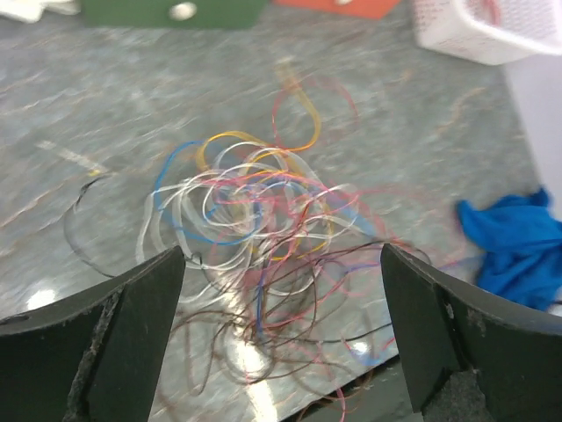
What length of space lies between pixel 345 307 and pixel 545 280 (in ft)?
1.11

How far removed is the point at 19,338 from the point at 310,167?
385mm

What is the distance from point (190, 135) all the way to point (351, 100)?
0.23 metres

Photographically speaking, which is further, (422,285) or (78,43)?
(78,43)

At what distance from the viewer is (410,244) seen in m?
0.48

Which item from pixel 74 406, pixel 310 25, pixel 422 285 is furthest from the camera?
pixel 310 25

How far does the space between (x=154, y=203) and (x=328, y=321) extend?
236 millimetres

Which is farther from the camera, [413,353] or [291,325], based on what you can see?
[291,325]

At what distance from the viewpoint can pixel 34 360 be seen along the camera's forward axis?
61mm

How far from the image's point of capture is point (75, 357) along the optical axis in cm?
7.2

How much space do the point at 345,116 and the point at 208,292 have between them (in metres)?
0.29

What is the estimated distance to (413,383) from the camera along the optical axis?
11.3 cm

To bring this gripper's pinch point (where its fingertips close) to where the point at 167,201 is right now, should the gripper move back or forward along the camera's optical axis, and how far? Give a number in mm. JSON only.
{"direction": "forward", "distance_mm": 199}

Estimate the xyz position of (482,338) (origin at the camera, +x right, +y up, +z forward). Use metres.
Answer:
(0.042, -0.027, 0.073)

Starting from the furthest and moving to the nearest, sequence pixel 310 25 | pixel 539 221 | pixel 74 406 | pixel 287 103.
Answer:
pixel 539 221
pixel 310 25
pixel 287 103
pixel 74 406

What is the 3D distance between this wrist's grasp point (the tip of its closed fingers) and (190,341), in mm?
234

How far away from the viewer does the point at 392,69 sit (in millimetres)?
518

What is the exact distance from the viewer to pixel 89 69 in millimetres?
337

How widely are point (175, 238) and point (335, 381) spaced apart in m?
0.24

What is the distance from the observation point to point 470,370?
7.8 cm

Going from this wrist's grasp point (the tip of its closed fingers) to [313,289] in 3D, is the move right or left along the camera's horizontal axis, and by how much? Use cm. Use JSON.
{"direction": "right", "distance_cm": 3.4}

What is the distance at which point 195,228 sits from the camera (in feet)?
1.17

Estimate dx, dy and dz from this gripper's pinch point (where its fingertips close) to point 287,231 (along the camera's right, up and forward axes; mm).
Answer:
(3, -4, 249)

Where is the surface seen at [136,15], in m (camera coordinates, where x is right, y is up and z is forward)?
(-0.152, 0.200, 0.347)

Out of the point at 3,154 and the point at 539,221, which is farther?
the point at 539,221

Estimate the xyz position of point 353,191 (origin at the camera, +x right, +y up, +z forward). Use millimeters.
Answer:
(88, 27, 450)

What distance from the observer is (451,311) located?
8.7cm
